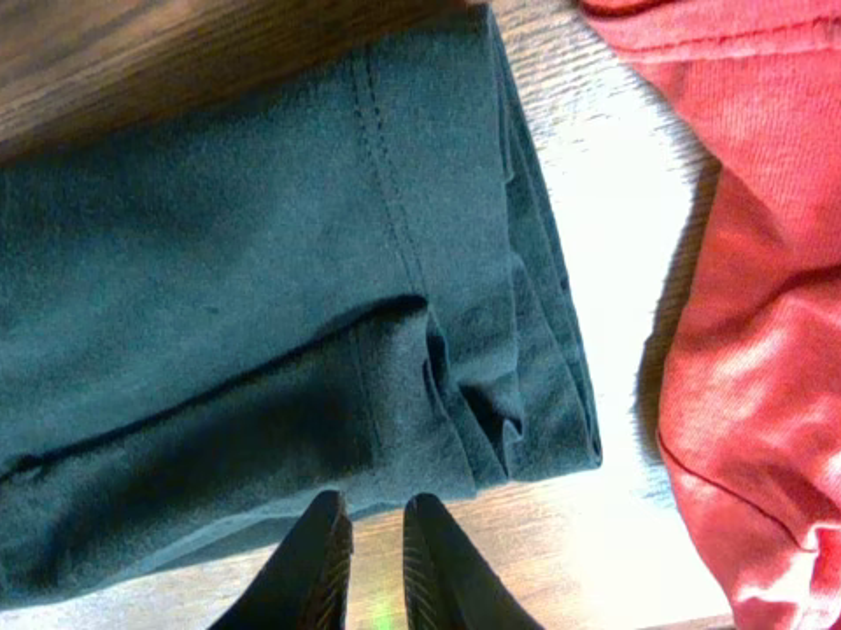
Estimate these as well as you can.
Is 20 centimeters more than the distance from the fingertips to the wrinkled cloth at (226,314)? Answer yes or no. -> yes
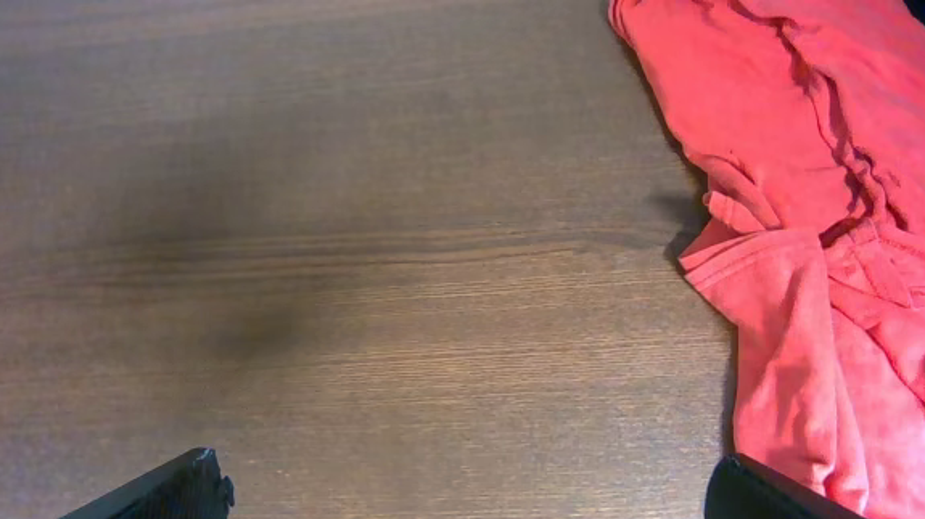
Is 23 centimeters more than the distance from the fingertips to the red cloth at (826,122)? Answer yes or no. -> no
